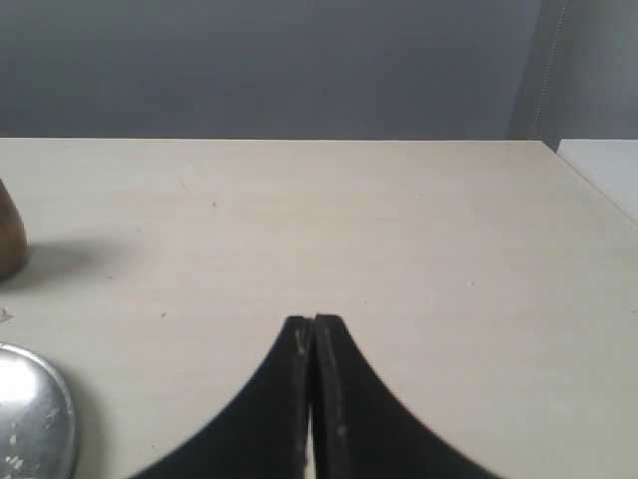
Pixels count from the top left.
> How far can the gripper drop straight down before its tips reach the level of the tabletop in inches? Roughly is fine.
7 in
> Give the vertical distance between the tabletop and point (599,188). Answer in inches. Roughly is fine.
0 in
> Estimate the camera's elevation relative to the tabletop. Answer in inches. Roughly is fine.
11 in
